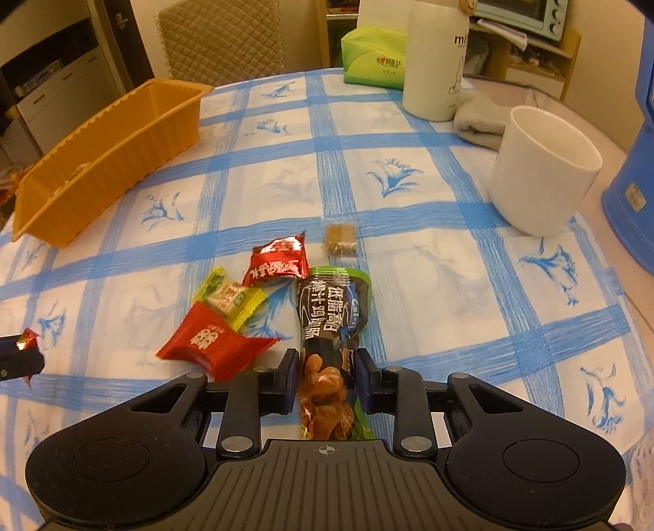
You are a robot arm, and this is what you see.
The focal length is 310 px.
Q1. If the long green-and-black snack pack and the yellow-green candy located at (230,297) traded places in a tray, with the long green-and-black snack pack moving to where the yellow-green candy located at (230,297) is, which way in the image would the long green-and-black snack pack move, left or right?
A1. left

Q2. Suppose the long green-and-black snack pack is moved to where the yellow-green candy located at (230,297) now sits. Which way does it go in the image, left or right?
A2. left

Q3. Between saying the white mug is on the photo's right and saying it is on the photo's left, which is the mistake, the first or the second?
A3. the second

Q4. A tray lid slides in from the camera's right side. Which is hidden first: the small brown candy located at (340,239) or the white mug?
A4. the white mug

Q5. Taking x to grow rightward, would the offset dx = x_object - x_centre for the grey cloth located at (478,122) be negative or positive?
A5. positive

